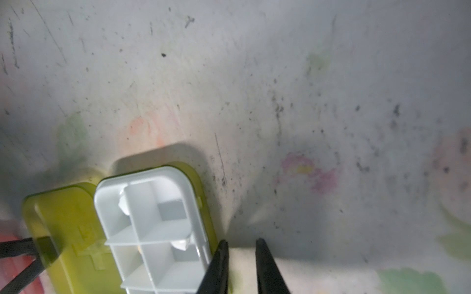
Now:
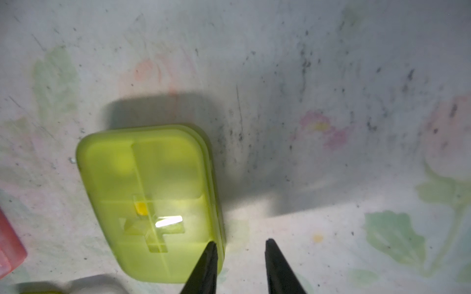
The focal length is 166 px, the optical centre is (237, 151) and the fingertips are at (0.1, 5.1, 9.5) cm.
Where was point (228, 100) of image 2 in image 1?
[208, 147]
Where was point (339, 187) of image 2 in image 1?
[337, 236]
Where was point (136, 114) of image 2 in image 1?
[131, 164]
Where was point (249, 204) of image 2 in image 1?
[239, 253]
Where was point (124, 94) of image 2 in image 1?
[122, 147]
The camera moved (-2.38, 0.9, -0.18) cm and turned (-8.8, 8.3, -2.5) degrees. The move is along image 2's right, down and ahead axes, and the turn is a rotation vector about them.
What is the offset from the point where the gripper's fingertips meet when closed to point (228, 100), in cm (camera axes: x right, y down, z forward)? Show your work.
Match in image 1: (208, 147)
Lens distortion: small
Corrected for the turn = (208, 147) rotated by (8.8, -8.3, 2.5) degrees = (182, 119)
Shift in x = 182 - 228 = -46 px
Pixels from centre = 182 - 237 = -55 px
Depth = (focal length × move right - pixels from centre × move ahead) / shift = (166 × (-2.38) - (-55) × (-0.18)) / (-46) = (-395.08 - 9.9) / (-46) = -404.98 / (-46) = 8.8 cm
Right of the camera = (x - centre x) × depth / focal length = (228 - 237) × 8.8 / 166 = -0.5 cm
Down from the camera = (y - centre y) × depth / focal length = (100 - 151) × 8.8 / 166 = -2.7 cm
From the fingertips = (right, down, depth) - fingertips = (-0.5, -2.7, 8.8) - (0.1, 5.1, 9.5) = (-0.6, -7.8, -0.7) cm
Would closing now pinch that exact spot? no
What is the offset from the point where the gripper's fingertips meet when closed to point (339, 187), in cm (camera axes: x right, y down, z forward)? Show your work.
Match in image 1: (337, 236)
Lens distortion: small
Corrected for the turn = (337, 236) rotated by (8.8, -8.3, 2.5) degrees = (299, 205)
Shift in x = 299 - 339 = -40 px
Pixels from centre = 299 - 237 = 62 px
Depth = (focal length × move right - pixels from centre × move ahead) / shift = (166 × (-2.38) - 62 × (-0.18)) / (-40) = (-395.08 - (-11.16)) / (-40) = -383.92 / (-40) = 9.6 cm
Right of the camera ≈ 5.9 cm
Down from the camera ≈ 1.9 cm
From the fingertips = (right, down, depth) - fingertips = (5.9, 1.9, 9.6) - (0.1, 5.1, 9.5) = (5.8, -3.2, 0.1) cm
Would closing now pinch that exact spot? no
